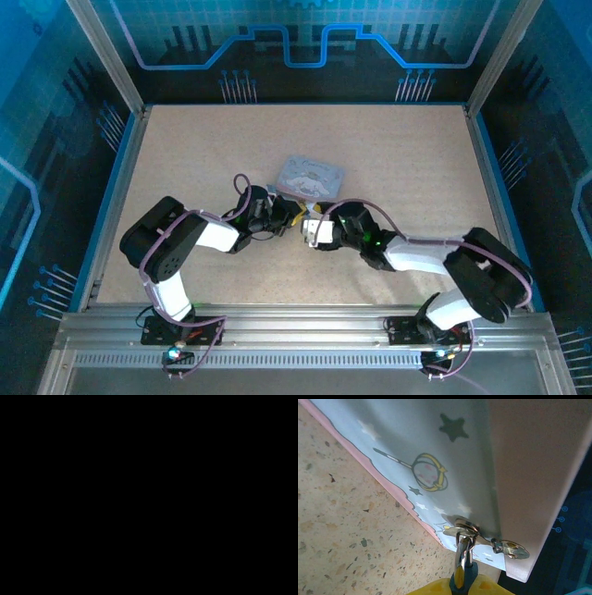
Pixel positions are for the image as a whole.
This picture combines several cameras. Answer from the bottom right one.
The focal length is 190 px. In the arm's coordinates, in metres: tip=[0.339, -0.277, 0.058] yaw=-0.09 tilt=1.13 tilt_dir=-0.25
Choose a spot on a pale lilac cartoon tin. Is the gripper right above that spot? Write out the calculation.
Pale lilac cartoon tin: pixel (447, 439)
Going straight down, the gripper lands at: (387, 557)
Gap right in the image ~ -0.004 m
Gap up in the image ~ 0.070 m
Image right, in the arm's axes = (cos(yaw), sin(yaw)) = (cos(-0.09), sin(-0.09)) = (0.996, -0.090)
Image up, in the arm's axes = (-sin(yaw), cos(yaw)) = (0.090, 0.996)
Move = gap right * image right + gap up * image up = -0.004 * (0.996, -0.090) + 0.070 * (0.090, 0.996) = (0.002, 0.070) m
Goal = tip + move = (0.339, -0.277) + (0.002, 0.070) = (0.341, -0.207) m
Length of the move = sqrt(0.002**2 + 0.070**2) = 0.070 m
Lined up (within 0.02 m)? 0.070 >= 0.02, so no
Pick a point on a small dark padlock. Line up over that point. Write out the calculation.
Small dark padlock: pixel (458, 580)
Going straight down, the gripper lands at: (387, 557)
Gap right in the image ~ -0.005 m, after correcting for the viewing angle (in raw pixels, the point is right of the landing spot)
Gap up in the image ~ 0.013 m, after correcting for the viewing angle (in raw pixels, the point is below the landing spot)
Image right, in the arm's axes = (cos(yaw), sin(yaw)) = (cos(-0.09), sin(-0.09)) = (0.996, -0.090)
Image up, in the arm's axes = (-sin(yaw), cos(yaw)) = (0.090, 0.996)
Move = gap right * image right + gap up * image up = -0.005 * (0.996, -0.090) + 0.013 * (0.090, 0.996) = (-0.004, 0.013) m
Goal = tip + move = (0.339, -0.277) + (-0.004, 0.013) = (0.335, -0.264) m
Length of the move = sqrt((-0.004)**2 + 0.013**2) = 0.014 m
Lined up already (within 0.02 m)? 0.014 < 0.02, so yes
